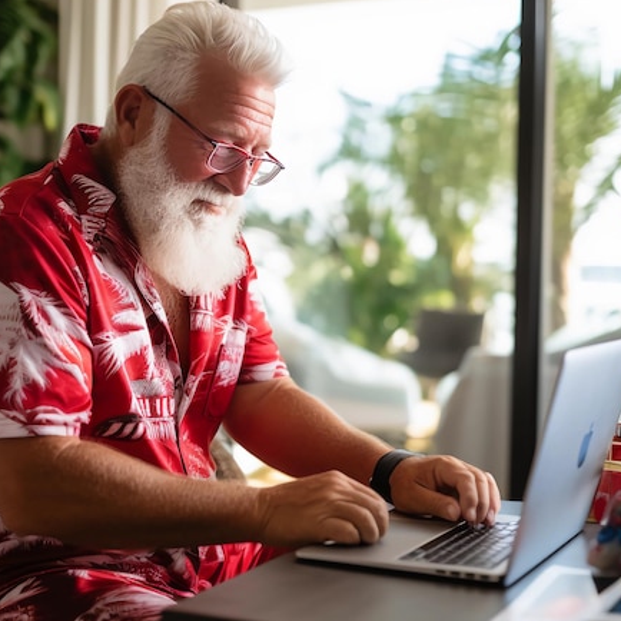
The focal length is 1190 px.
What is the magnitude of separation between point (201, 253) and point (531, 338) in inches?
74.0

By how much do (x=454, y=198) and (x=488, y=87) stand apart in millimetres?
399

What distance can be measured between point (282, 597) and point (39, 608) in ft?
1.45

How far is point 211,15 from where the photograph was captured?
172 cm

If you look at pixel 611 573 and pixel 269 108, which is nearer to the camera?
pixel 611 573

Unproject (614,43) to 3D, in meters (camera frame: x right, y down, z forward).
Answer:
(0.93, -0.82, 3.70)

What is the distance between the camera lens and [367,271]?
14.3 feet

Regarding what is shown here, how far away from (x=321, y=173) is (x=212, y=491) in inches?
118

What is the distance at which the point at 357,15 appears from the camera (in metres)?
4.16

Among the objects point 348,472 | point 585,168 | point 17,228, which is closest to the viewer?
point 17,228

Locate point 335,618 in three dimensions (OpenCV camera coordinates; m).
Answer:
(0.02, 0.26, 1.00)

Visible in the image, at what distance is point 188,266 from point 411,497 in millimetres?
473

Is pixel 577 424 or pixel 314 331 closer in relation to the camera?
pixel 577 424

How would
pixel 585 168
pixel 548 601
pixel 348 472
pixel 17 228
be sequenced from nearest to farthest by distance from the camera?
pixel 548 601
pixel 17 228
pixel 348 472
pixel 585 168

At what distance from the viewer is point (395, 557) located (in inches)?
47.5

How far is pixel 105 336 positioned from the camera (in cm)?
152

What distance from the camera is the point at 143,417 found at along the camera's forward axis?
1.58 metres

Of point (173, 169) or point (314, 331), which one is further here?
point (314, 331)

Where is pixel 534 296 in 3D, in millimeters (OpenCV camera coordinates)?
(634, -39, 3417)

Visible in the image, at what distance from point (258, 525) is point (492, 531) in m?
0.29

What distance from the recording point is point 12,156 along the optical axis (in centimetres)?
361

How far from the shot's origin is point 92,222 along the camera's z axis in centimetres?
159

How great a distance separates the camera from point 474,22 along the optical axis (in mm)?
4038
